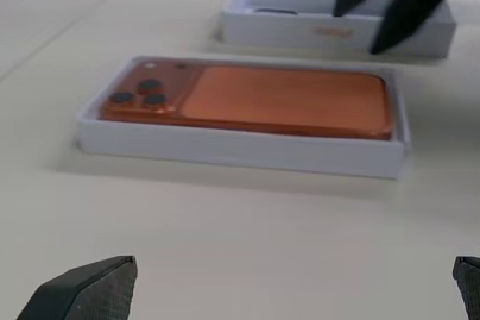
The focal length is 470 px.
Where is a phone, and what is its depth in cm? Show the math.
Position in the image: (210, 94)
Edge pixels: (115, 86), (391, 108)
Size in pixels = sqrt((391 - 115)^2 + (108 - 86)^2) = 277 px
Actual size: about 15.6 cm
Depth = focal length * actual size / size in pixels = 470 * 15.6 / 277 = 26.5 cm
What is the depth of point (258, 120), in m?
0.242
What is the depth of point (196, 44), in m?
0.372
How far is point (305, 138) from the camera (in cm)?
23.3
